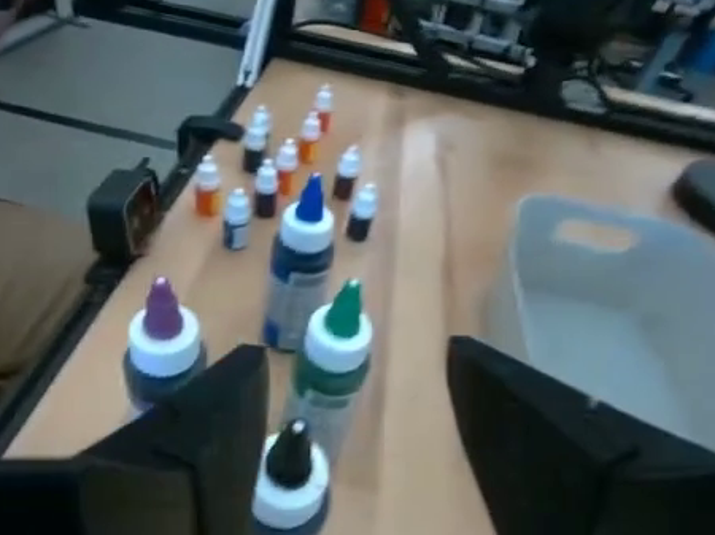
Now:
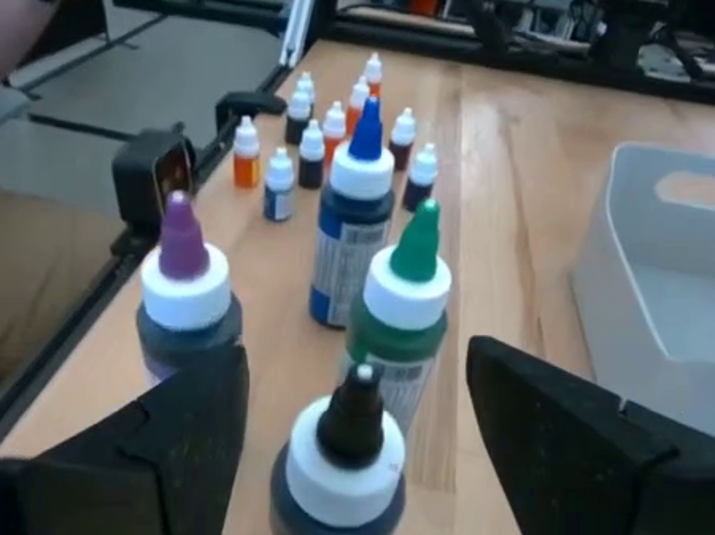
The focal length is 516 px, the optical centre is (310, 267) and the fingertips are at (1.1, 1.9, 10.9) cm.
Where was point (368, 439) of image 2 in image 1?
[299, 470]
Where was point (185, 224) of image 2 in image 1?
[165, 298]
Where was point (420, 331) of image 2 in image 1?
[346, 373]
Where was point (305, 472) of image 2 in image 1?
[256, 492]
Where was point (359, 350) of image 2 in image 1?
[301, 384]
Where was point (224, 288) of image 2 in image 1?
[194, 344]
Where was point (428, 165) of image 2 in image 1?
[368, 202]
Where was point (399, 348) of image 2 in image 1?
[331, 385]
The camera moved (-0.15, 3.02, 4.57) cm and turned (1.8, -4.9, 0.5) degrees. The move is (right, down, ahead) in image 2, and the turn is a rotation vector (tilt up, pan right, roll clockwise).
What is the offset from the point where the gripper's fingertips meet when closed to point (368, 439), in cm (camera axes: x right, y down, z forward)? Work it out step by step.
Same point in image 1: (299, 470)
Lens distortion: small
Without the rotation = (299, 470) rotated by (-1.8, 4.9, -0.5) degrees = (345, 489)
Parallax in y = 489 - 439 = 50 px
Pixels from centre = 489 - 267 = 222 px
Depth = (focal length · move down - pixels from centre · move ahead) / parallax = (516 · 3.02 - 222 · 4.57) / 50 = (1558.32 - 1014.54) / 50 = 543.78 / 50 = 10.9 cm
Right of the camera = (x - centre x) · depth / focal length = (368 - 310) · 10.9 / 516 = 1.2 cm
Down from the camera = (y - centre y) · depth / focal length = (439 - 267) · 10.9 / 516 = 3.6 cm
From the fingertips = (right, down, depth) - fingertips = (1.2, 3.6, 10.9) - (1.1, 1.9, 10.9) = (0.1, 1.7, 0.0) cm
Between the fingers? maybe
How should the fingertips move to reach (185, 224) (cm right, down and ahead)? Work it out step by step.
Same point in image 1: (165, 298)
Lens distortion: small
Without the rotation = (165, 298) rotated by (-1.8, 4.9, -0.5) degrees = (212, 315)
Parallax in y = 315 - 224 = 91 px
Pixels from centre = 315 - 267 = 48 px
Depth = (focal length · move down - pixels from centre · move ahead) / parallax = (516 · 3.02 - 48 · 4.57) / 91 = (1558.32 - 219.36) / 91 = 1338.96 / 91 = 14.7 cm
Right of the camera = (x - centre x) · depth / focal length = (185 - 310) · 14.7 / 516 = -3.6 cm
Down from the camera = (y - centre y) · depth / focal length = (224 - 267) · 14.7 / 516 = -1.2 cm
From the fingertips = (right, down, depth) - fingertips = (-3.6, -1.2, 14.7) - (1.1, 1.9, 10.9) = (-4.7, -3.1, 3.8) cm
Between the fingers? no
